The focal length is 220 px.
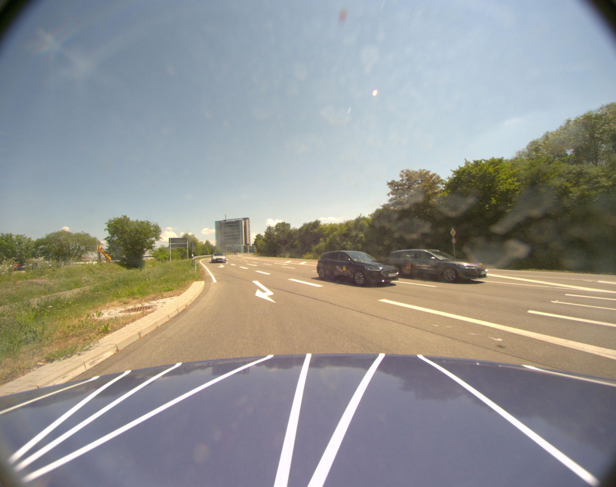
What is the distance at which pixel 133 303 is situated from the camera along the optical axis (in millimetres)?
6938

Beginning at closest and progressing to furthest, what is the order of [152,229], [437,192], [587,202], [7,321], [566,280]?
[7,321], [566,280], [587,202], [437,192], [152,229]

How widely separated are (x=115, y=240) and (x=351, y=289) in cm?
3747

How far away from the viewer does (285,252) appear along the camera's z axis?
57.7 m

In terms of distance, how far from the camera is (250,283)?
35.8ft

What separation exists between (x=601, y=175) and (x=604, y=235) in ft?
13.2

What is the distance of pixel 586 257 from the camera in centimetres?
1401

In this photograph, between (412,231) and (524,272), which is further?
(412,231)

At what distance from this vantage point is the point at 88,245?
51082mm

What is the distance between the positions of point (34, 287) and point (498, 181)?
34.3 meters

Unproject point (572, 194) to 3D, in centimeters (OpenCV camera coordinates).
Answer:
(1791, -350, 1470)

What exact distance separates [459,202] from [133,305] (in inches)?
978

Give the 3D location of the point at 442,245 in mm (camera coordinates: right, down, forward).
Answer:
(13603, -36, 22101)

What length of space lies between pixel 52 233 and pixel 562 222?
8286cm

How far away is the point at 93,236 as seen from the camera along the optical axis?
54.3 m

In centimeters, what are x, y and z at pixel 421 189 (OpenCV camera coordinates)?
(1288, -651, 2489)

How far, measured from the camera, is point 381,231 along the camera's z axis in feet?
94.6

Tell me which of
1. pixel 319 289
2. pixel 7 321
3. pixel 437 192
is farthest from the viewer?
pixel 437 192

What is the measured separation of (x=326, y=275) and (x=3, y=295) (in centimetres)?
1582

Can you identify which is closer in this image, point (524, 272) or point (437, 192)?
point (524, 272)

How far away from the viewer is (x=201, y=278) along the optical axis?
1266 centimetres

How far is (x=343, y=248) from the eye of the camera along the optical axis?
3533 centimetres

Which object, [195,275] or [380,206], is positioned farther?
[380,206]
